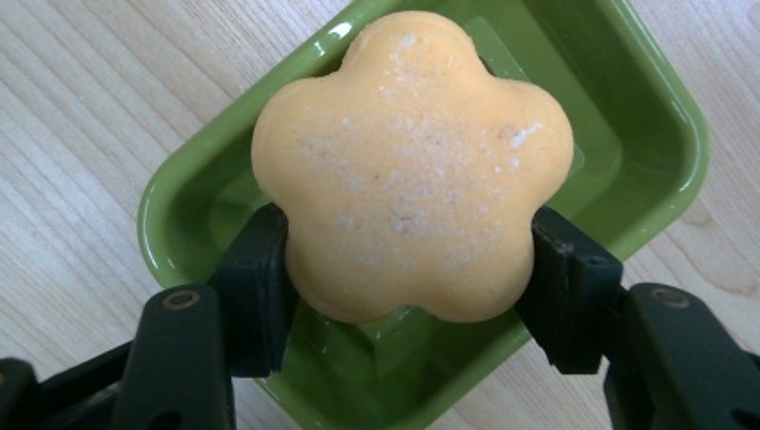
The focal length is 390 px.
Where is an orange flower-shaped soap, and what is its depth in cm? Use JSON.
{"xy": [413, 162], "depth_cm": 6.7}
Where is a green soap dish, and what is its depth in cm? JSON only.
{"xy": [646, 115], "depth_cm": 9.6}
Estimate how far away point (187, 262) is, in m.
0.09
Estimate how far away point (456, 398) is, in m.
0.09
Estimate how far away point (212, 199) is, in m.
0.11
